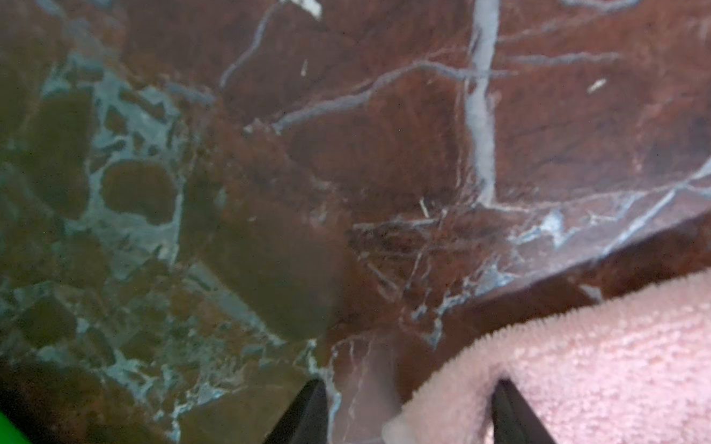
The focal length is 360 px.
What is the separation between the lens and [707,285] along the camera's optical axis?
71mm

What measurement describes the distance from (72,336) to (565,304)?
0.14 meters

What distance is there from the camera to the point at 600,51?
63 mm

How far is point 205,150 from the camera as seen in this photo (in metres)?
0.09

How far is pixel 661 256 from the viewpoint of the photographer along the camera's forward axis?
0.07 m

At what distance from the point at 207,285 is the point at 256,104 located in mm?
48

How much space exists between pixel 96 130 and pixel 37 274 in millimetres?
47

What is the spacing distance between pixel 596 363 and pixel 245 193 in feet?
0.30

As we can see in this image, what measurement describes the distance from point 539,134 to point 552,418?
2.57 inches

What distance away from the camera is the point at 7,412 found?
14.0 cm

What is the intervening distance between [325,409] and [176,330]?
47 millimetres

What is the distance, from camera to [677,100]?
0.06 metres

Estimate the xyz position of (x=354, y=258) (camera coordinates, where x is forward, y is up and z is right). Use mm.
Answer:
(92, -8, 0)

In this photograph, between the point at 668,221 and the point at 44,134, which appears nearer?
the point at 668,221

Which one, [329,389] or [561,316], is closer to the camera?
[561,316]

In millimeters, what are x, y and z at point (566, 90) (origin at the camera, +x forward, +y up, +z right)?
(67, 25, 43)

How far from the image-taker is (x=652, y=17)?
0.06 metres

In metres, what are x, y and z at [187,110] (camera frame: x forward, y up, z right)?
(0.088, 0.024, -0.038)

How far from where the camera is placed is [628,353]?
0.08 metres

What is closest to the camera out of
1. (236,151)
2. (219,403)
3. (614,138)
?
(614,138)

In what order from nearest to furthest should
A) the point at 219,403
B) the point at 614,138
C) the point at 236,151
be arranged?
1. the point at 614,138
2. the point at 236,151
3. the point at 219,403

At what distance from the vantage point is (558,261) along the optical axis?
0.08 meters

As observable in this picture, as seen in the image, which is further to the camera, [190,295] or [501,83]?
[190,295]
